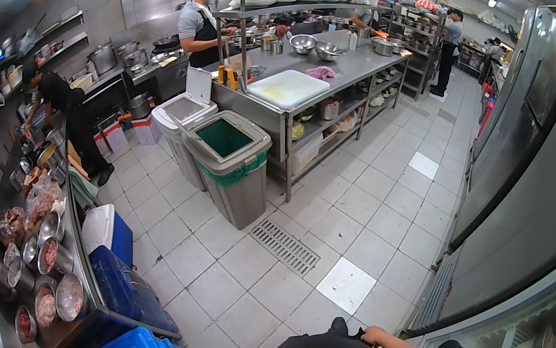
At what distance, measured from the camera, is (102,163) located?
241.8 centimetres

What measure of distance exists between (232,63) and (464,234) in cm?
190.0

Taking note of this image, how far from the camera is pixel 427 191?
2012 mm

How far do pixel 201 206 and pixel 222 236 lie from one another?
37.2 cm

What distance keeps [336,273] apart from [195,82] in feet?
6.014

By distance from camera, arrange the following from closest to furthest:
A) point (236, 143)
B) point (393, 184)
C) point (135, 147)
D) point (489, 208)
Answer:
1. point (489, 208)
2. point (236, 143)
3. point (393, 184)
4. point (135, 147)

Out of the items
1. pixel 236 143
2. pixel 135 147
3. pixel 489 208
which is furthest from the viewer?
pixel 135 147

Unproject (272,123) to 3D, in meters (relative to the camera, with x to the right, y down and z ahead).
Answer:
(-0.033, -0.286, 1.318)

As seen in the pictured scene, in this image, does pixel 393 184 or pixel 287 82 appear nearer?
pixel 287 82

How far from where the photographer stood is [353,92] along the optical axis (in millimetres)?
2314

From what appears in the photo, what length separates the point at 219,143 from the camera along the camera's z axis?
1.632 m

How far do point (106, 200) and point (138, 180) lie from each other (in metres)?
0.459

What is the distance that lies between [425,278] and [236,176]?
5.090ft

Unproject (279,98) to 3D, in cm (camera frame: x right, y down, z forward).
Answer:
(0.7, -41.9, 125.7)

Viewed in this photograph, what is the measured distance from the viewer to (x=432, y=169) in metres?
2.208

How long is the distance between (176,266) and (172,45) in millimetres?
2985

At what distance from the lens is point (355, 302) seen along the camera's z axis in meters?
1.333

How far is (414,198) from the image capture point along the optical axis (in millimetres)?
1950

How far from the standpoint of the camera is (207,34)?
1883mm

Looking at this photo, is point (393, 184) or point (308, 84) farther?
point (393, 184)

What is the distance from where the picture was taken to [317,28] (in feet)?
13.740

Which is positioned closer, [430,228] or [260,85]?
[260,85]

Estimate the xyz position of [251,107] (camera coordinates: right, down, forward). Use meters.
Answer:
(-0.169, -0.418, 1.432)
